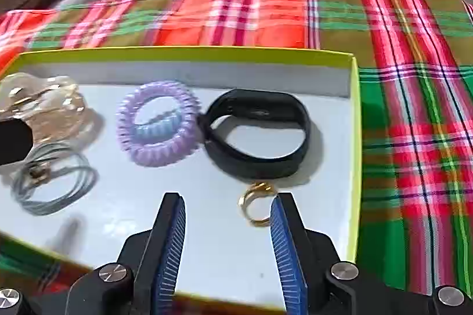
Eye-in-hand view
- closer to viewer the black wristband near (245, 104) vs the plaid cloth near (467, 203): the plaid cloth
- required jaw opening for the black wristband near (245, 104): 6.3 cm
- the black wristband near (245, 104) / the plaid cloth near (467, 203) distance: 14.2 cm
